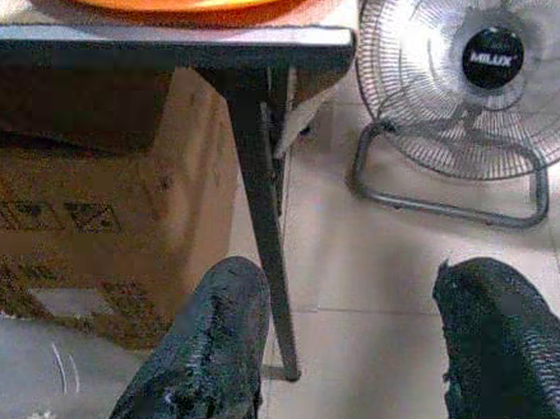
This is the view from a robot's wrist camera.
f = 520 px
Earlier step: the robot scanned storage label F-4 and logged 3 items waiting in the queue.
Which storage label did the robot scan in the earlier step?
The robot scanned storage label F-4.
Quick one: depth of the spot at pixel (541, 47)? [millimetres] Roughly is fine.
about 761 millimeters
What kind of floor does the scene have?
The floor is covered with pale, smooth tiles.
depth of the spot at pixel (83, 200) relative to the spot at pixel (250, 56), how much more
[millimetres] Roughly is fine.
about 283 millimeters
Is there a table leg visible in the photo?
Yes, a dark one.
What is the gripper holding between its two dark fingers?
Nothing; it is empty.
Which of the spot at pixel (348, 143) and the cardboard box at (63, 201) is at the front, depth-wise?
the cardboard box at (63, 201)
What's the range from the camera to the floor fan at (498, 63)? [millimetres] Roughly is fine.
about 750 millimeters
